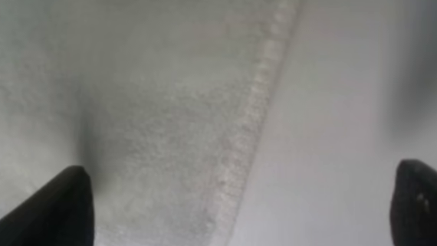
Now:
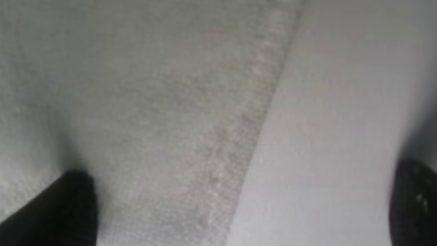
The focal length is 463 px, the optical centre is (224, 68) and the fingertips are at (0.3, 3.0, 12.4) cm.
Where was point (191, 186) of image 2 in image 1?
[199, 191]
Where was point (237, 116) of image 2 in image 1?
[238, 127]
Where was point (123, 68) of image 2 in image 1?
[143, 84]
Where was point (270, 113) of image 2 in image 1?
[267, 121]
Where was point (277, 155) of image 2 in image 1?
[273, 160]
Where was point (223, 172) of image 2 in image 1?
[228, 175]
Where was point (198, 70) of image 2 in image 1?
[204, 88]
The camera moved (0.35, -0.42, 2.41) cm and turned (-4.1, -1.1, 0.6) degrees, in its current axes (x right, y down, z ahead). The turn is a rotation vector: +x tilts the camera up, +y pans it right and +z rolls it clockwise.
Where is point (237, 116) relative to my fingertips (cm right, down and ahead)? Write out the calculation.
In image 1: (238, 127)
Lens distortion: small
Without the rotation = (238, 127) rotated by (4.1, 1.1, -0.6) degrees = (247, 93)
Shift in y = 93 - 116 = -23 px
Pixels from centre = 93 - 68 = 25 px
Depth = (focal length * move down - pixels from centre * move ahead) / shift = (463 * (-0.42) - 25 * 2.41) / (-23) = (-194.46 - 60.25) / (-23) = -254.71 / (-23) = 11.1 cm
Right of the camera = (x - centre x) * depth / focal length = (237 - 224) * 11.1 / 463 = 0.3 cm
Down from the camera = (y - centre y) * depth / focal length = (116 - 68) * 11.1 / 463 = 1.2 cm
From the fingertips = (right, down, depth) - fingertips = (0.3, 1.2, 11.1) - (0.3, 3.0, 12.4) = (0.0, -1.8, -1.3) cm
Between the fingers? no
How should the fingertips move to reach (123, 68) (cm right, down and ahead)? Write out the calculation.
In image 1: (143, 84)
Lens distortion: small
Without the rotation = (143, 84) rotated by (4.1, 1.1, -0.6) degrees = (152, 52)
Shift in x = 152 - 123 = 29 px
Pixels from centre = 152 - 224 = -72 px
Depth = (focal length * move right - pixels from centre * move ahead) / shift = (463 * 0.35 - (-72) * 2.41) / 29 = (162.05 - (-173.52)) / 29 = 335.57 / 29 = 11.6 cm
Right of the camera = (x - centre x) * depth / focal length = (123 - 224) * 11.6 / 463 = -2.5 cm
Down from the camera = (y - centre y) * depth / focal length = (68 - 68) * 11.6 / 463 = 0.0 cm
From the fingertips = (right, down, depth) - fingertips = (-2.5, 0.0, 11.6) - (0.3, 3.0, 12.4) = (-2.8, -3.0, -0.8) cm
Between the fingers? no
